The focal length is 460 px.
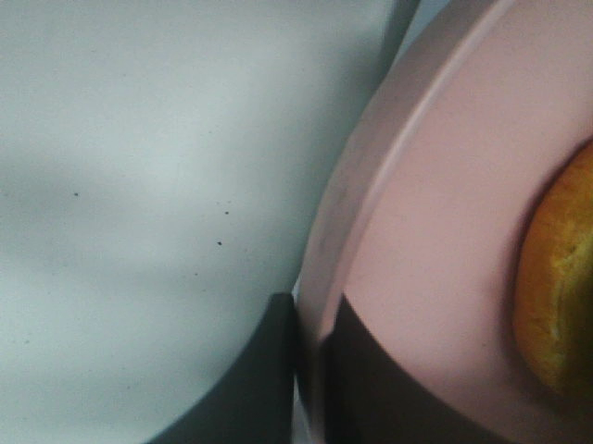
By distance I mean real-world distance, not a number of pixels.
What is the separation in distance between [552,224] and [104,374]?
0.167m

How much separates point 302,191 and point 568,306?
113mm

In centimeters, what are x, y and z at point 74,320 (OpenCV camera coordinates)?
(-8.0, 4.2, 16.8)

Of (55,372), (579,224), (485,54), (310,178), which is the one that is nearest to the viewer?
(485,54)

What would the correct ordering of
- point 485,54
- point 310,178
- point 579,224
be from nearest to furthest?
1. point 485,54
2. point 579,224
3. point 310,178

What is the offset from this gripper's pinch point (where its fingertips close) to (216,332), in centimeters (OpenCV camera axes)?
(-3.6, 2.5, 8.3)

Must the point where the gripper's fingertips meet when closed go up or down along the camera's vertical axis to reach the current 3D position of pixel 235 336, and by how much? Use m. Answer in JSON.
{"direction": "down", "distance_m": 0.028}

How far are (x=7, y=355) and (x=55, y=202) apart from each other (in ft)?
0.180

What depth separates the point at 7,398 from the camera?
0.162m

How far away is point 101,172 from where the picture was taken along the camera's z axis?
16.1 centimetres

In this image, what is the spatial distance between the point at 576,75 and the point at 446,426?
0.350 feet

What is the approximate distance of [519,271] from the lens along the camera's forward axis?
0.151m

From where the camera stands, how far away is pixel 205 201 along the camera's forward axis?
18.5 cm

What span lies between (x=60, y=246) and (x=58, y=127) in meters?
0.041

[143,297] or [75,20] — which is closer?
[75,20]

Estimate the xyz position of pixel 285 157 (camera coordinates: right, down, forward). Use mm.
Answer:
(-5, -21, 203)

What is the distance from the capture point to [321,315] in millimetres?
96

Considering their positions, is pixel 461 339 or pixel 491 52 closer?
pixel 491 52

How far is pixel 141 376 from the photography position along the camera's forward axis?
0.189 meters

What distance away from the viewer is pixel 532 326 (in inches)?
5.85

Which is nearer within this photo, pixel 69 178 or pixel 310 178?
pixel 69 178

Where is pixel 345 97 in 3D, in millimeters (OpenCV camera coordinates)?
(22, -49, 212)

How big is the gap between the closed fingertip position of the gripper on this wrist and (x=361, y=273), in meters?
0.022

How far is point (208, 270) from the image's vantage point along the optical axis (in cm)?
19.4

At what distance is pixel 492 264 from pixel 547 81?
0.184 feet

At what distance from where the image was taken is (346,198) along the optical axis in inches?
3.62

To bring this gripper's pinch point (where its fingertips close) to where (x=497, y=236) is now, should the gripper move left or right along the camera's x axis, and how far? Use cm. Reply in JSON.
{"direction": "right", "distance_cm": 6.1}
